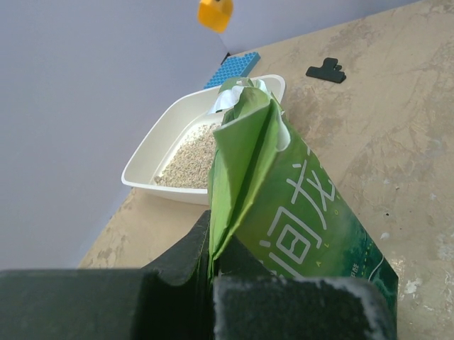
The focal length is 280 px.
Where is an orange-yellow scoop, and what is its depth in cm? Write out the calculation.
Position in the image: (215, 12)
Edges: (198, 16), (230, 16)
Size in the image = 230 - 198 = 32 px
Real size ≈ 5.8 cm
Depth = focal length × real size / size in the image = 280 × 5.8 / 32 = 50.8 cm
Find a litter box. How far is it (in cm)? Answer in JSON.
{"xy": [183, 118], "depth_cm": 71.4}
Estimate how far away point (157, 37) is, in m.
0.781
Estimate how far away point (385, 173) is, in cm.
36.3
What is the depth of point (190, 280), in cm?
6.2
